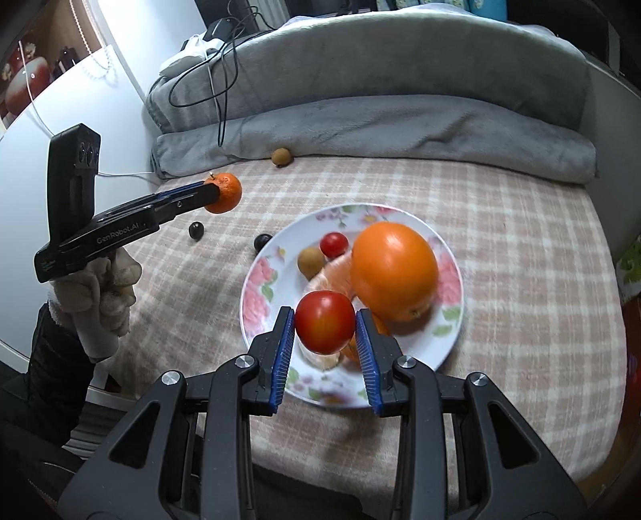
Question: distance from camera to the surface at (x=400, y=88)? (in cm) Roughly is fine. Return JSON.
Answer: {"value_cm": 27}

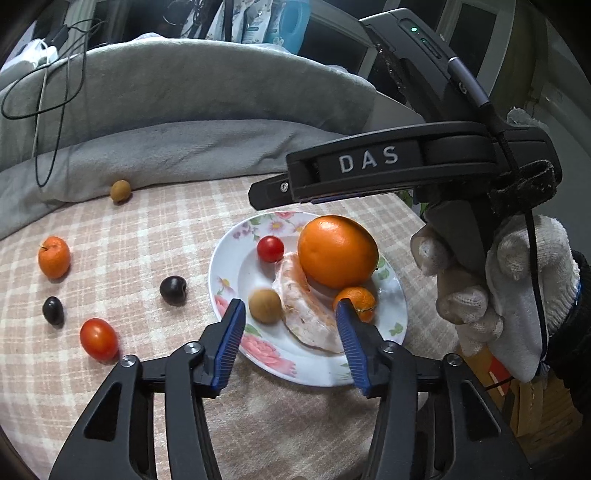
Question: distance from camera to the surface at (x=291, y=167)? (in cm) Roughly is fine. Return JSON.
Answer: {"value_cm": 8}

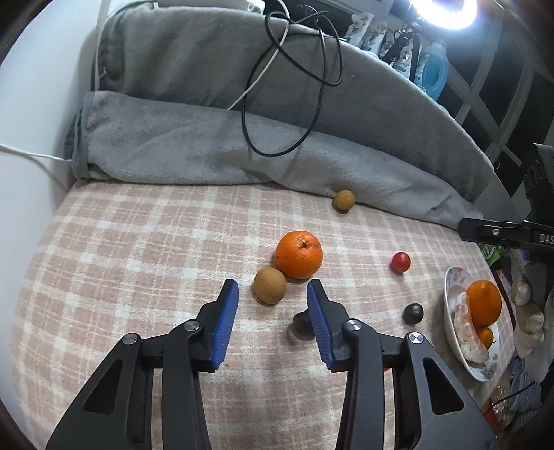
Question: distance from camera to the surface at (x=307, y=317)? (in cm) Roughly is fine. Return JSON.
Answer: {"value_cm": 14}

